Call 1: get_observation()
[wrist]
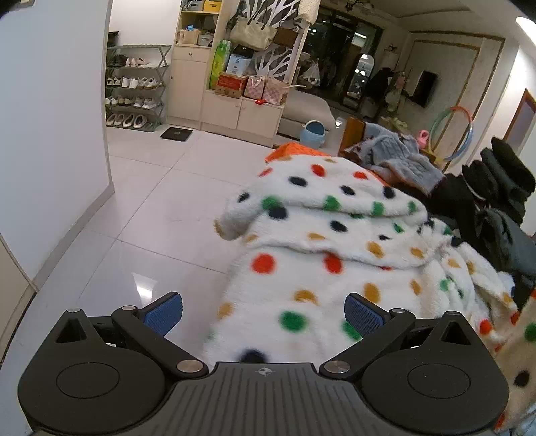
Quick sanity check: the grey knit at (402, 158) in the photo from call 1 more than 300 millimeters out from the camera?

Yes

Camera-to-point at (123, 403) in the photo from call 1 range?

About 40 millimeters

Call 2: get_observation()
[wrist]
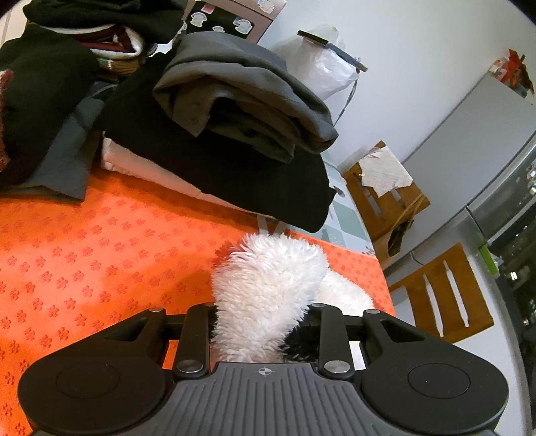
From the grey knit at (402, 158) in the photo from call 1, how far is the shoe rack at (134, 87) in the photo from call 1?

About 2457 millimeters

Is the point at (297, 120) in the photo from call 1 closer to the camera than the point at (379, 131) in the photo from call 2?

No

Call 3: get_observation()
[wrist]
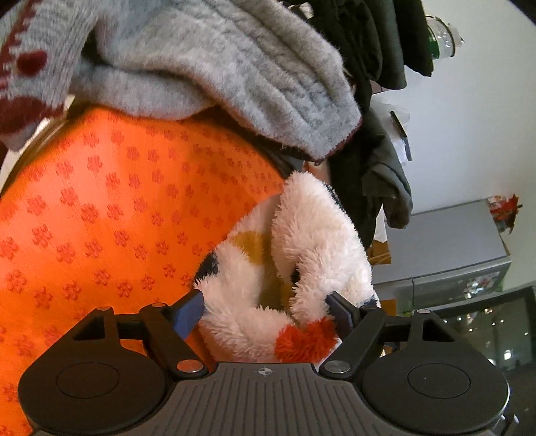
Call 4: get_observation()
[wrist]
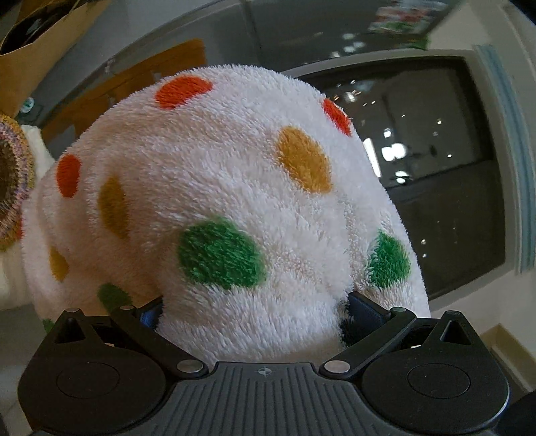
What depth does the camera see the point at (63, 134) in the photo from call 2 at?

About 204 millimeters

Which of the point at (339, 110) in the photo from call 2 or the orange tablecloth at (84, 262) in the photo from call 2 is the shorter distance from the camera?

The orange tablecloth at (84, 262) in the photo from call 2

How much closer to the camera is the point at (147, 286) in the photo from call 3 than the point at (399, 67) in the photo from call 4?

835 millimeters

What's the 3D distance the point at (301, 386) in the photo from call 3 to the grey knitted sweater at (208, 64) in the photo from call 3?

About 186 millimeters

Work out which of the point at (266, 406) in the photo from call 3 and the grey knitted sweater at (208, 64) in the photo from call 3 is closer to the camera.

The point at (266, 406) in the photo from call 3

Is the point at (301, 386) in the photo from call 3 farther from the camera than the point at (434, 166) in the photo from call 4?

No

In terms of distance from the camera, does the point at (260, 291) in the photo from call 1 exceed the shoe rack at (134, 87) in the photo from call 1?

No

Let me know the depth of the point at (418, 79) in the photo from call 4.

About 995 millimeters

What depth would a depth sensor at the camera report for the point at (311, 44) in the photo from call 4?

About 721 millimeters

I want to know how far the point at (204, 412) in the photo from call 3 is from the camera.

About 43 millimeters

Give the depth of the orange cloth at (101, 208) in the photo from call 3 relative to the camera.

About 131 millimeters

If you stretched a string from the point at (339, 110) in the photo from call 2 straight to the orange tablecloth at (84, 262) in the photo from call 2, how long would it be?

About 1167 millimeters

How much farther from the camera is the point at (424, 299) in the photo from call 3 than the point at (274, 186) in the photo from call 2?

1199 millimeters

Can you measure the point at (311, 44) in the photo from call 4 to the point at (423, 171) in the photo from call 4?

About 866 millimeters

